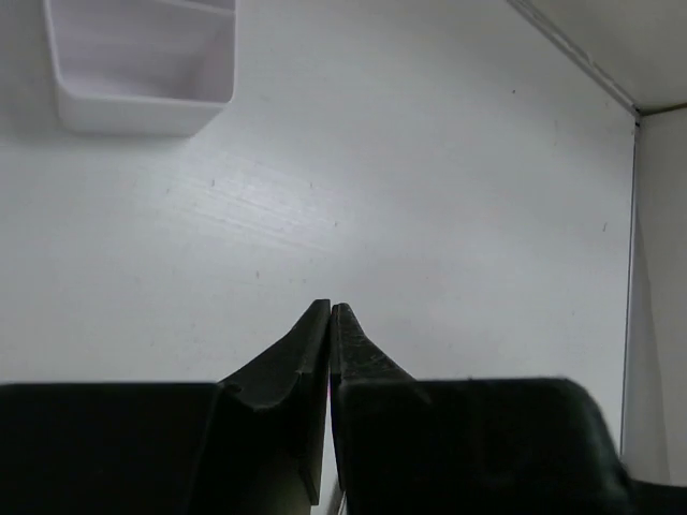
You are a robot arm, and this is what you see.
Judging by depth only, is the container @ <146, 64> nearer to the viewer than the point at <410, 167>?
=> yes
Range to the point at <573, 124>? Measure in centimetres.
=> approximately 65.6 cm
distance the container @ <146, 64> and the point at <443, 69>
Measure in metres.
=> approximately 0.340 m
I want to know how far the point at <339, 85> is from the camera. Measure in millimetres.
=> approximately 403 mm
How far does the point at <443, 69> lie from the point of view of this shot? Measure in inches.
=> approximately 19.3 in
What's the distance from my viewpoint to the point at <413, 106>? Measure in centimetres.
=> approximately 45.8 cm
